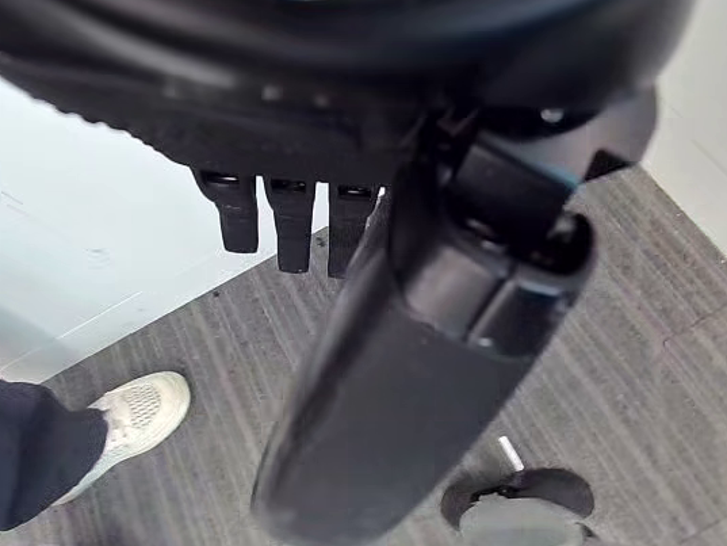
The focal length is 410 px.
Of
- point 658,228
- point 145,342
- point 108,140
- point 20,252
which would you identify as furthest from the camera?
point 145,342

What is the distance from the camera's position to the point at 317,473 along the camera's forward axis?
0.075 meters

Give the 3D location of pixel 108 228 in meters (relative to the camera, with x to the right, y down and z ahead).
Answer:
(-0.344, -0.060, 0.562)

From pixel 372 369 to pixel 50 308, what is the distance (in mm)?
737

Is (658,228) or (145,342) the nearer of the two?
(658,228)

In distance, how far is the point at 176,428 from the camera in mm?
656

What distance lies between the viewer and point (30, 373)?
72.0cm

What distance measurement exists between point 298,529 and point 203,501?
63.8 centimetres

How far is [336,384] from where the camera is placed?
6.4cm

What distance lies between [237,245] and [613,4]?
0.411 ft

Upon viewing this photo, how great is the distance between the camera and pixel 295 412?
73 mm

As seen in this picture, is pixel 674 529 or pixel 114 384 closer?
pixel 674 529

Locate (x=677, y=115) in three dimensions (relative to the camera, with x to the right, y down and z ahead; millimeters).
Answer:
(436, -217, 572)

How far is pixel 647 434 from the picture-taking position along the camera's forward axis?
0.524 metres

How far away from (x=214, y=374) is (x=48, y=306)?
0.858 feet

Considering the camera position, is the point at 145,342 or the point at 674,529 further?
the point at 145,342

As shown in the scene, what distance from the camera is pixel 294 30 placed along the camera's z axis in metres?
0.048

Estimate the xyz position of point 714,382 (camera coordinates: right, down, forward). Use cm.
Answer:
(46.1, 14.5, 53.0)

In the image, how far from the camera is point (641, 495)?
0.501m

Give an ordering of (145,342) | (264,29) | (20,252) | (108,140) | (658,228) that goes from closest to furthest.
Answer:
(264,29) → (108,140) → (20,252) → (658,228) → (145,342)

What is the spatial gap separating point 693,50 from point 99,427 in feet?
3.064

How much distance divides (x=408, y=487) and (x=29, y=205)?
0.589 m

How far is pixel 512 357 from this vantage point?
57mm
